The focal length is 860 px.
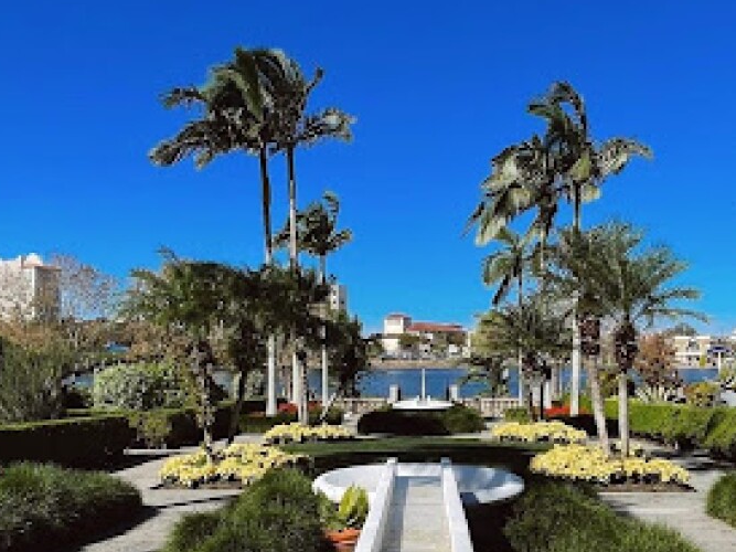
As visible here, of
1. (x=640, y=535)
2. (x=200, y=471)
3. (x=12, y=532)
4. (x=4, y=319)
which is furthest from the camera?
(x=4, y=319)

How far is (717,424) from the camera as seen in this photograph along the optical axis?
20597mm

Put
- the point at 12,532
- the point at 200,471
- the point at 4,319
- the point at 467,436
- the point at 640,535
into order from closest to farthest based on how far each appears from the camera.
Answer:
the point at 640,535, the point at 12,532, the point at 200,471, the point at 467,436, the point at 4,319

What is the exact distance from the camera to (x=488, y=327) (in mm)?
36558

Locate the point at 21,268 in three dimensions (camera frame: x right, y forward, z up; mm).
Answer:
(-21777, 54994, 462)

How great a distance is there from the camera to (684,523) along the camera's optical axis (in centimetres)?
1146

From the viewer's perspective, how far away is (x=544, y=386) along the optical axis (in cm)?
3306

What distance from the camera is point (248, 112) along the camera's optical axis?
27.9 m

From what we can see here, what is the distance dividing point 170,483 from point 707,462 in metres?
12.2

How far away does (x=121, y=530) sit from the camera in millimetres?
11332

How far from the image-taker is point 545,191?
27.3m

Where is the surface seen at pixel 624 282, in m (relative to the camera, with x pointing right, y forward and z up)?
(4.93, 16.38, -0.12)

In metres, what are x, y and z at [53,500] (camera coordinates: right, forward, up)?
(-3.67, 10.24, -2.62)

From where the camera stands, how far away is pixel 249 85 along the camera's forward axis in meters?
26.1

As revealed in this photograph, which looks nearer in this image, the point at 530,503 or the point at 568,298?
the point at 530,503

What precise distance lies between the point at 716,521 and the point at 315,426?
1443 centimetres

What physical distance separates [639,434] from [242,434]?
12965mm

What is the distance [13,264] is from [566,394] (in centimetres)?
4773

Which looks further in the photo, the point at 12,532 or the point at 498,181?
the point at 498,181

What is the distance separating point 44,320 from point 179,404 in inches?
840

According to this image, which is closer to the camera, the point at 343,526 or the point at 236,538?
the point at 236,538

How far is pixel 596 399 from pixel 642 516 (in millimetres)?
5988

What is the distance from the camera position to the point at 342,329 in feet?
91.7
